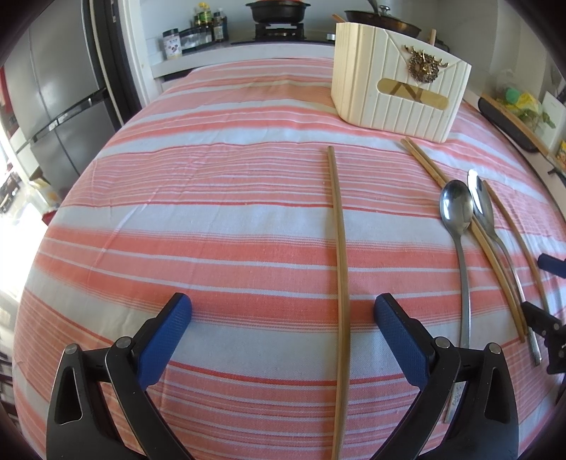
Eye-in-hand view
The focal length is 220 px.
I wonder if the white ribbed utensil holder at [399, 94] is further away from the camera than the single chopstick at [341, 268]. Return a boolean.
true
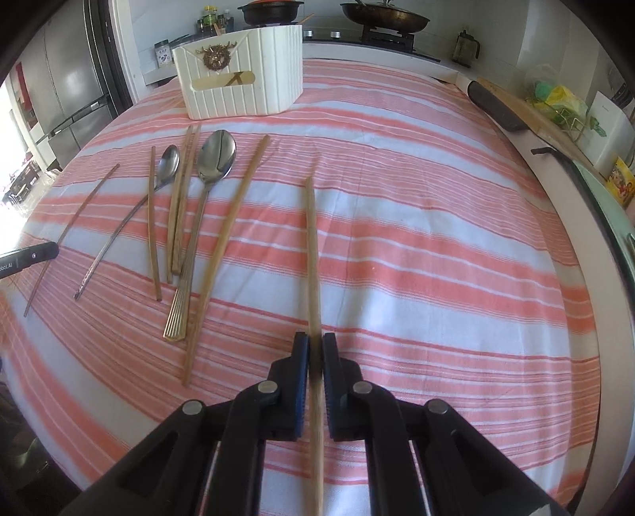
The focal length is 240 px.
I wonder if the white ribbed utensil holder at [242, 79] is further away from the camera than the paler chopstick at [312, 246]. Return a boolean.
true
